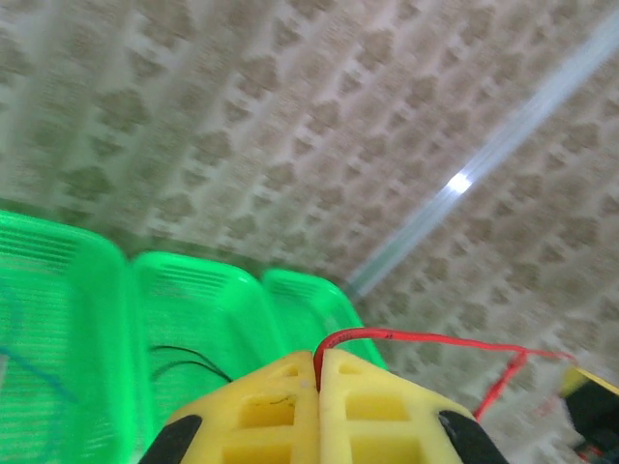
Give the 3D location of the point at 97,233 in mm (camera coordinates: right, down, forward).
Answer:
(-365, 1, 633)

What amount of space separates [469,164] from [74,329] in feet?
2.798

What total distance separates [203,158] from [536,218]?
67.5 centimetres

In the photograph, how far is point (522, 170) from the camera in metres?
0.825

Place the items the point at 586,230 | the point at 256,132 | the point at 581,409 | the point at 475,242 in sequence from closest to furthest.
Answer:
the point at 581,409 → the point at 256,132 → the point at 586,230 → the point at 475,242

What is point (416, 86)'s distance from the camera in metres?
0.678

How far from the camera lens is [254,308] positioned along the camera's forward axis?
0.738m

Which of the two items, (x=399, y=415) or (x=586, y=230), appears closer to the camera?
(x=399, y=415)

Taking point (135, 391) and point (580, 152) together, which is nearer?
point (135, 391)

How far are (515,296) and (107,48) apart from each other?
32.59 inches

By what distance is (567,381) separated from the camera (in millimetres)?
413

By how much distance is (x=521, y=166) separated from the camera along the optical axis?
0.828m

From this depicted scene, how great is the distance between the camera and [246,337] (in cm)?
72.3

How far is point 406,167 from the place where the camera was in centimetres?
82.3

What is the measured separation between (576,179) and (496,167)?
16.5 cm

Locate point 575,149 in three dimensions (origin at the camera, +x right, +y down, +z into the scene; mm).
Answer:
(536, -170, 759)

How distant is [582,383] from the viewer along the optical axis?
401 millimetres

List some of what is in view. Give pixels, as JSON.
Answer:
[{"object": "red cable", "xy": [430, 337]}]
